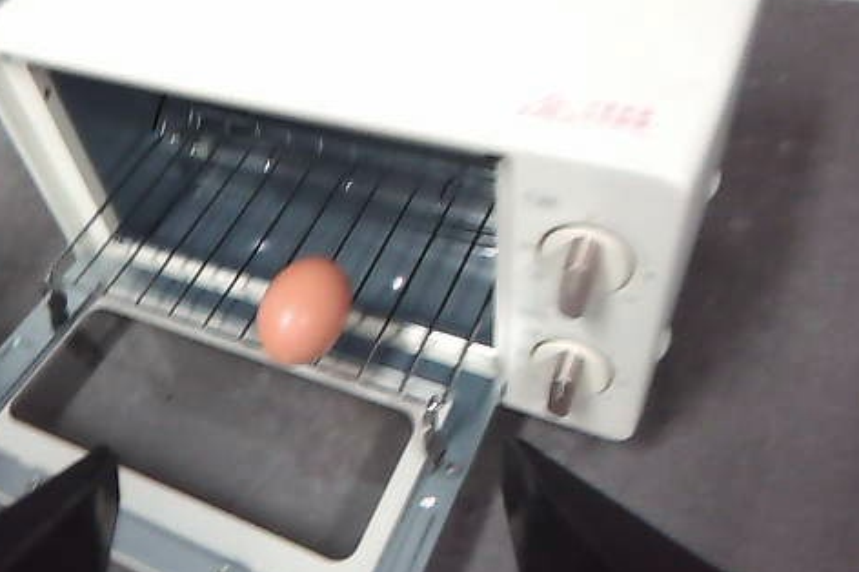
<question>Viewed from the camera, which direction does the egg at <304, 308> move if it trades places with the oven at <441, 2>: right or left? Format: JSON</question>
<answer>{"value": "right"}</answer>
<question>If the oven at <441, 2> and the egg at <304, 308> swapped places, which way would the oven at <441, 2> have to move across the image, right or left? Format: JSON</question>
<answer>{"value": "left"}</answer>
<question>If fog creeps into the image from the top edge, which of the oven at <441, 2> or the egg at <304, 308> is swallowed first? Format: JSON</question>
<answer>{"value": "the oven"}</answer>
